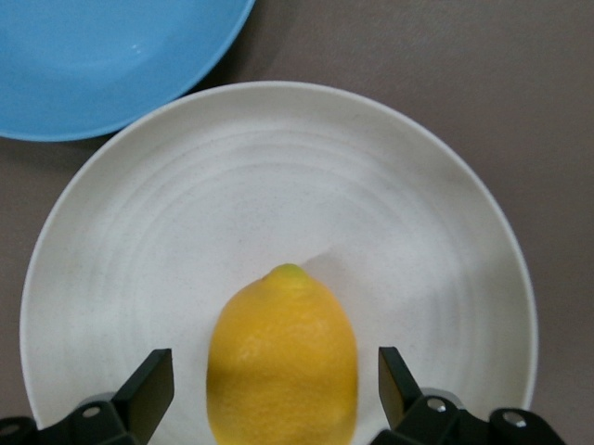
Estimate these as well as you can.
If you guide a person sharing the camera's view toward the pale beige plate seen at [418, 232] by clock directions, with 12 straight ahead, is it closer to 9 o'clock or 3 o'clock?
3 o'clock

If the pale beige plate seen at [418, 232] were dragged vertically to the bottom of the photo, would the bottom-left quarter contain it?
no

